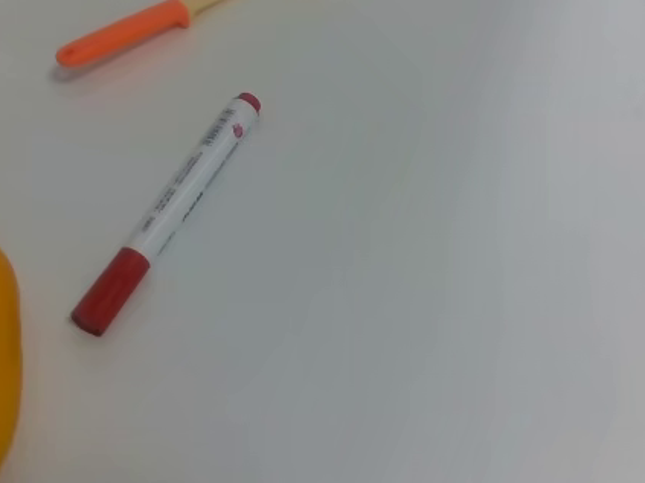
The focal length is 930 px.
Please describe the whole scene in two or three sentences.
A white marker with a red cap and a red end lies diagonally on the left side of a smooth, pale grey surface. Above it, an object with an orange handle is cut off by the top edge, and part of a rounded yellow object shows at the left edge. The right side of the surface is empty.
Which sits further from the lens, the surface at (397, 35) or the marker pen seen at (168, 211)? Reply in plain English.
As for the marker pen seen at (168, 211) and the surface at (397, 35), the farther away is the surface at (397, 35).
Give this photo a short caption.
Red-capped marker on a pale surface
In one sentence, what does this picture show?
A white marker with a red cap lies on a plain pale surface, with parts of an orange-handled object and a yellow object at the edges of the view.
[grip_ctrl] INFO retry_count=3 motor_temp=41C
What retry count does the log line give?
3
